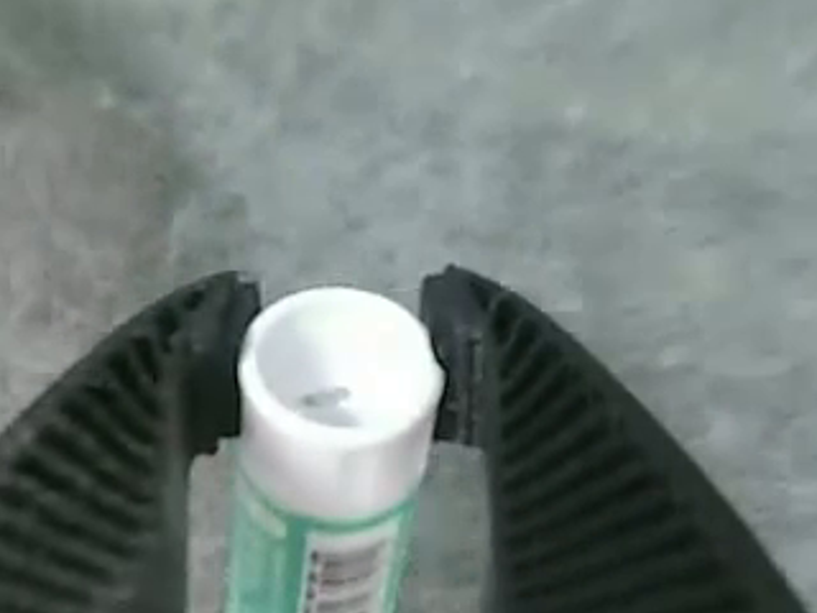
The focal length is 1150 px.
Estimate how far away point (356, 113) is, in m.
0.167
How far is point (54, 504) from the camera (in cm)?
9.4
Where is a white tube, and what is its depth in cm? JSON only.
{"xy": [335, 371], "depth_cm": 12.5}
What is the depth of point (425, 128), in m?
0.167
